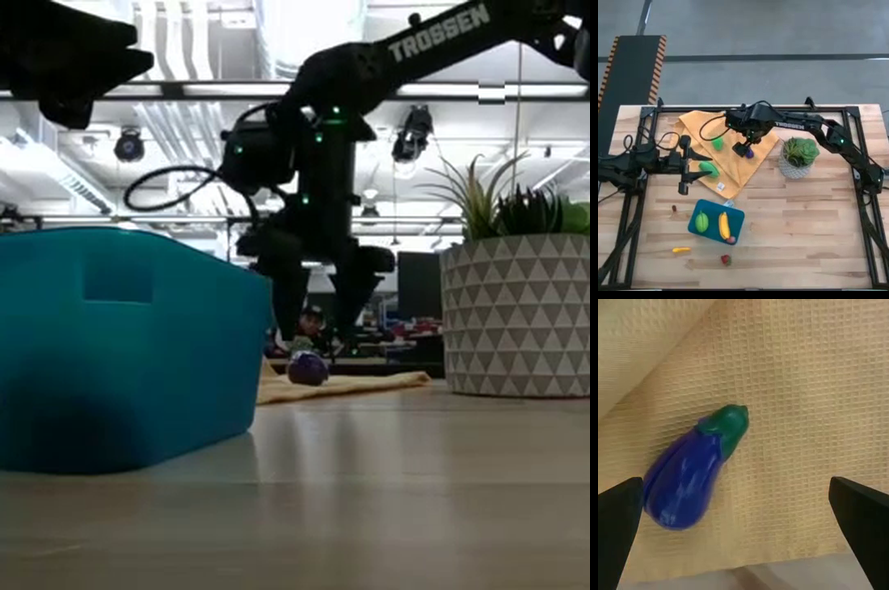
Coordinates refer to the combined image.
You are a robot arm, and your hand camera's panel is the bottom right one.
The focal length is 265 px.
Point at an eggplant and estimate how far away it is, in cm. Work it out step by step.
Location: (691, 470)
Endpoints: (659, 525), (717, 409)
Apparent span = √((717 - 659)² + (525 - 409)²) = 130 px
True span ≈ 6.5 cm
Depth = focal length × true span / apparent span = 265 × 6.5 / 130 = 13.2 cm
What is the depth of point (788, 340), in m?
0.14
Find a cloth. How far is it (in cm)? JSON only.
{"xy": [826, 404], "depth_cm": 15.2}
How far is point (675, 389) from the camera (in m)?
0.14
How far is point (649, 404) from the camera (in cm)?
14.4
